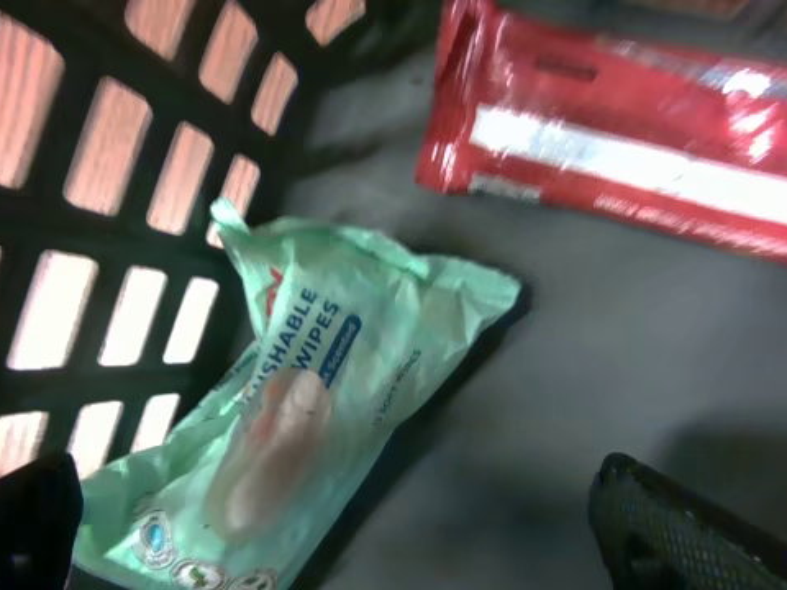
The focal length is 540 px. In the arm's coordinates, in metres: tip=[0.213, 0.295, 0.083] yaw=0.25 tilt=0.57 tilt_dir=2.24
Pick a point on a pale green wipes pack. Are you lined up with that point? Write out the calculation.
Pale green wipes pack: at (299, 412)
Where the gripper would land: (367, 443)
Error right in the image ≈ -0.015 m
Error up in the image ≈ 0.008 m
Image right, in the arm's axes = (cos(yaw), sin(yaw)) = (cos(0.25), sin(0.25)) = (0.969, 0.247)
Image up, in the arm's axes = (-sin(yaw), cos(yaw)) = (-0.247, 0.969)
Move = error right × image right + error up × image up = -0.015 × (0.969, 0.247) + 0.008 × (-0.247, 0.969) = (-0.017, 0.004) m
Target = tip + move = (0.213, 0.295) + (-0.017, 0.004) = (0.196, 0.299) m
Distance to move = √((-0.017)² + 0.004²) = 0.017 m
Lined up (within 0.02 m)? 0.017 < 0.02, so yes
